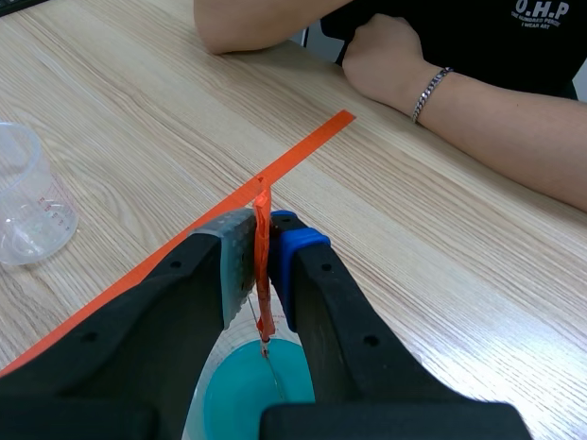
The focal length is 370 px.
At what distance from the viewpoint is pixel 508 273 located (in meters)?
0.31

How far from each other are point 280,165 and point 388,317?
0.592 ft

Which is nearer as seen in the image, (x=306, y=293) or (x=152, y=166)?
(x=306, y=293)

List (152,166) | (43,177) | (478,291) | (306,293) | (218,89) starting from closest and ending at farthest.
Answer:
(306,293), (43,177), (478,291), (152,166), (218,89)

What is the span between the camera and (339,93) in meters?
0.43

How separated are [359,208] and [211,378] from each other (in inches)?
7.52

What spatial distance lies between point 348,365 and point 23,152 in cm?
33.6

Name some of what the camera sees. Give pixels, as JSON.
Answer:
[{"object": "thin orange strip", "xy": [262, 202]}]

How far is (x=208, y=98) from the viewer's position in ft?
1.43

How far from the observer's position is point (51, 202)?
0.940 ft

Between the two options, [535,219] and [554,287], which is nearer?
[554,287]

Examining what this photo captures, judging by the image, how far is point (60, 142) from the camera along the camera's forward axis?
1.313ft

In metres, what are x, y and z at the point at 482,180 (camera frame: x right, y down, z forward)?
(0.187, -0.039, 0.361)

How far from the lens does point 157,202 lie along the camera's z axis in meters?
0.35

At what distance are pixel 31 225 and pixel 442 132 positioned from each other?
0.38m

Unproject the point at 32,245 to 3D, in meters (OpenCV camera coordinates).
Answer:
(-0.208, 0.021, 0.294)

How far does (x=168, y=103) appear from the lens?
43.2cm

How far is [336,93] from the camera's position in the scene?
0.43 m
